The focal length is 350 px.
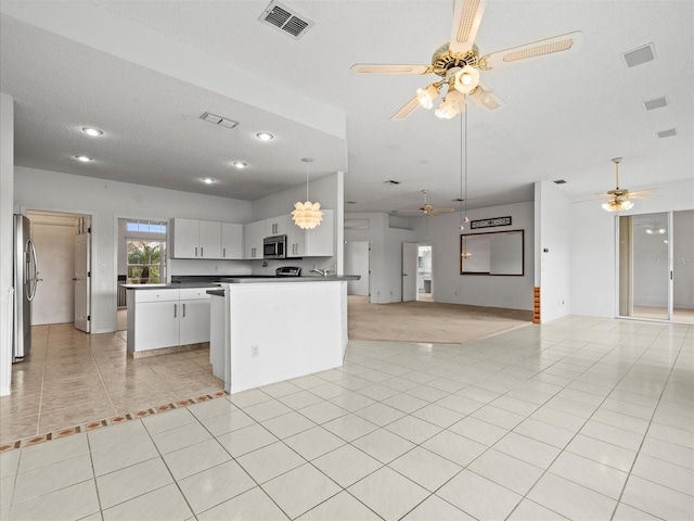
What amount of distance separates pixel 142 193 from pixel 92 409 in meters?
4.78

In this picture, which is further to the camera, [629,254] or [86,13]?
[629,254]

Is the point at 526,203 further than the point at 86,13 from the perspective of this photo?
Yes

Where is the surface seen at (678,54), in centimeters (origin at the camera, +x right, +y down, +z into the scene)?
(284, -176, 296)

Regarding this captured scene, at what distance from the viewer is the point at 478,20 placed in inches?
75.4

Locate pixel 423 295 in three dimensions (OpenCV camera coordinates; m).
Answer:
(3.15, 1.45, 14.24)

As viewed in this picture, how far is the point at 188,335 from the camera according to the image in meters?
4.81

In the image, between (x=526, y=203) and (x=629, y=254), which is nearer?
(x=629, y=254)

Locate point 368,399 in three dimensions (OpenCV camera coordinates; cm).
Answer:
(19, 124, 307)

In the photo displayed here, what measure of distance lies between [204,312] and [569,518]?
4596 millimetres

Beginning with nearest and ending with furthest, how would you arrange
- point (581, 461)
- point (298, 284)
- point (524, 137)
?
point (581, 461) < point (298, 284) < point (524, 137)

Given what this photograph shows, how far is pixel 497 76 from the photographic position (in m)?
3.28

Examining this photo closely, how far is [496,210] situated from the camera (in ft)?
34.3

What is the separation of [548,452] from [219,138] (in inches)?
169

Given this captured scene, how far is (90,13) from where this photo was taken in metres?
2.38

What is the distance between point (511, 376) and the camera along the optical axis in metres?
3.77

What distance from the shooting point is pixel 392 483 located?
1887 millimetres

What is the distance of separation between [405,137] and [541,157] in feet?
8.56

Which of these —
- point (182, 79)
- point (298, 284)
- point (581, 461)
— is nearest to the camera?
point (581, 461)

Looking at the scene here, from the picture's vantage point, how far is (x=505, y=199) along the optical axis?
30.7 ft

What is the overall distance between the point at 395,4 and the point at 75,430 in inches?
148

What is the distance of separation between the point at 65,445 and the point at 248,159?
3720mm

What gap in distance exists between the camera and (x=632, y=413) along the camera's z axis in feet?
9.29
